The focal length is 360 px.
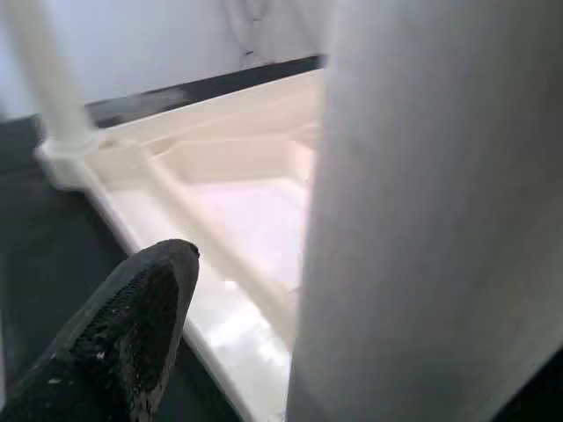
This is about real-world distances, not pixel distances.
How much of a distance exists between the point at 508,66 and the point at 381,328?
4.8 cm

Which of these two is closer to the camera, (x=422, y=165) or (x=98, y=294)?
(x=422, y=165)

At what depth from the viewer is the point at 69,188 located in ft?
1.04

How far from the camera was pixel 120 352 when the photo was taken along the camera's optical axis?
6.1 cm

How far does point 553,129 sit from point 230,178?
281 millimetres

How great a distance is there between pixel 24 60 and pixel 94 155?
0.08 metres

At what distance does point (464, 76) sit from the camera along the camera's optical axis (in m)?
0.06

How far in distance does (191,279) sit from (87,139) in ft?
0.89

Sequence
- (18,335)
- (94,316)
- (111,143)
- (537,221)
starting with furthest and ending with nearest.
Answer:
(111,143)
(18,335)
(94,316)
(537,221)

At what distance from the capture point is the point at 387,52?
7.2cm

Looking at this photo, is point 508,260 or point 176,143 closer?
point 508,260

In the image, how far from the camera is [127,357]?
63mm

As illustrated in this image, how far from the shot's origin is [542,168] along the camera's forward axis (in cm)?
4.3

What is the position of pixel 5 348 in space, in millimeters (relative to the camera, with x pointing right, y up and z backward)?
(-160, -82, -205)

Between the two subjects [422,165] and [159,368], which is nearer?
[422,165]

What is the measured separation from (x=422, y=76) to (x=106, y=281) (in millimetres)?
76

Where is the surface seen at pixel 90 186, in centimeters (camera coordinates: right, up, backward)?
(-16.4, 1.8, -30.2)

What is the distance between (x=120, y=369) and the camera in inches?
2.38

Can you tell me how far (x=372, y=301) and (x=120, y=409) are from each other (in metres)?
0.05

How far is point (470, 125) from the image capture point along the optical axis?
4.4 cm

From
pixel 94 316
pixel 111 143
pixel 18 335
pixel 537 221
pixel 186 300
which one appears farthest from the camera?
pixel 111 143

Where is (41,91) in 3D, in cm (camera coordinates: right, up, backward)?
(-18.5, 8.9, -27.1)

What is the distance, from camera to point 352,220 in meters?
0.07
